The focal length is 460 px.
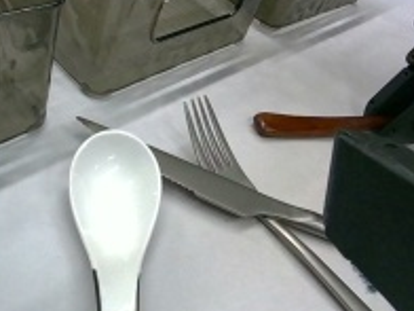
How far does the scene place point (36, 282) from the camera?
17.7 cm

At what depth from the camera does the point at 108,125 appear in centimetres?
24.8

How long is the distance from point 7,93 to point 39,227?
0.200ft

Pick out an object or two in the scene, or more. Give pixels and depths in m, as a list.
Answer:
- white spoon (117, 219): 0.207 m

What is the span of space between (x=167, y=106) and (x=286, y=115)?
7.2 centimetres

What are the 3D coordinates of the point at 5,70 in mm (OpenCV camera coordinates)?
(-85, -36, 182)

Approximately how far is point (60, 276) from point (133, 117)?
10.6 centimetres

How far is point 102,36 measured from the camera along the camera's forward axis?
229 millimetres

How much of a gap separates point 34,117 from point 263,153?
0.130 metres

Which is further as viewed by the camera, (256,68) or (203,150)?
(256,68)

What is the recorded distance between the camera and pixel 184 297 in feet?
0.643

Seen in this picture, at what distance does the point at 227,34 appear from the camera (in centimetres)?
32.4

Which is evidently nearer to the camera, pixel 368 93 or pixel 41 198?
pixel 41 198

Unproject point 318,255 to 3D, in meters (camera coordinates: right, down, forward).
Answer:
(0.051, 0.047, 0.234)

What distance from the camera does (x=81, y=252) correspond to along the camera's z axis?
0.192m

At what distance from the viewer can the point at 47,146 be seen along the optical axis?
0.224 metres

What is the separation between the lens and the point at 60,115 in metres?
0.241

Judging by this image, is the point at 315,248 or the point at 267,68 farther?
the point at 267,68
